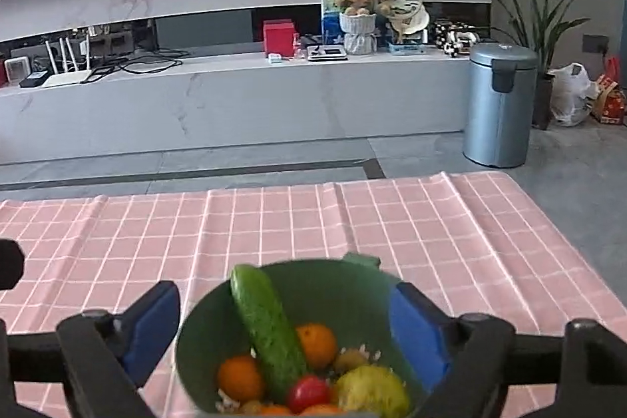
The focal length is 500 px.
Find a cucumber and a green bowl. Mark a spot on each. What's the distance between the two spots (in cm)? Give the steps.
Cucumber: pixel (273, 338), depth: about 36.3 cm
Green bowl: pixel (344, 295), depth: about 42.5 cm
Offset across the image: about 6.3 cm
Depth offset = 42.5 - 36.3 = 6.2 cm
Total distance = sqrt(offset across the image^2 + depth offset^2) = sqrt(6.3^2 + 6.2^2) = 8.8 cm
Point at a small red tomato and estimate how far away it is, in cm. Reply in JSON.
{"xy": [307, 392], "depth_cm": 32.2}
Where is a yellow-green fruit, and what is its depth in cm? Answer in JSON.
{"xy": [366, 389], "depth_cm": 31.6}
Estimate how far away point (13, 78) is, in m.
1.980
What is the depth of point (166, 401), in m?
0.383
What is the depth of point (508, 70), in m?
1.474
